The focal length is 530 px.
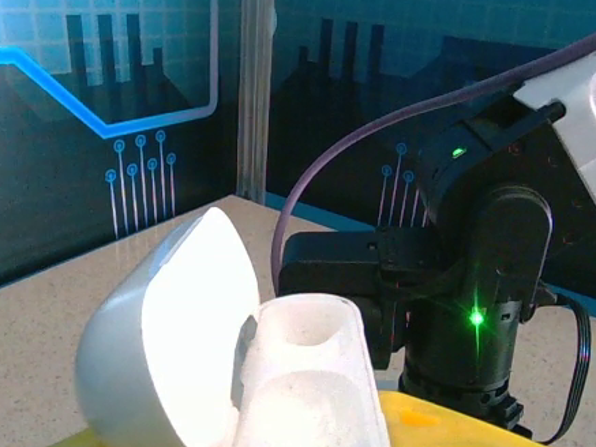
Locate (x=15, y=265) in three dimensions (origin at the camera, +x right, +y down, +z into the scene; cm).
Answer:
(-34.8, 5.1, 65.3)

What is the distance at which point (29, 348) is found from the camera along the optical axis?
1.714 ft

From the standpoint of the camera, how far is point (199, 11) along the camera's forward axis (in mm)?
778

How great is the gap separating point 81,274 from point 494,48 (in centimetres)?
59.4

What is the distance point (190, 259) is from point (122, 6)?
0.696m

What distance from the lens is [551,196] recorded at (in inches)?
8.75

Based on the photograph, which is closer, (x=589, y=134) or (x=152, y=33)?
(x=589, y=134)

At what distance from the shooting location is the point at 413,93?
0.754 meters

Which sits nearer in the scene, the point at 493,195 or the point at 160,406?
the point at 160,406

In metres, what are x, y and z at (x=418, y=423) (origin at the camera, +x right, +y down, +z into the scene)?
(0.017, 0.028, 0.074)

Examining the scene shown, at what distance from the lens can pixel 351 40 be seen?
78.4cm

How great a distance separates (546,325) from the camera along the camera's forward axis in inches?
24.21

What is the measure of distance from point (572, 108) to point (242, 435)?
0.661 ft

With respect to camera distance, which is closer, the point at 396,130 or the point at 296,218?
the point at 396,130

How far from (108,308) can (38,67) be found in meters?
0.648

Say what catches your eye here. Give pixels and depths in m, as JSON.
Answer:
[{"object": "white charging case", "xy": [303, 442], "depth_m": 0.065}]

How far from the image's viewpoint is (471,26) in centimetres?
68.2

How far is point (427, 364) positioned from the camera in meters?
0.274
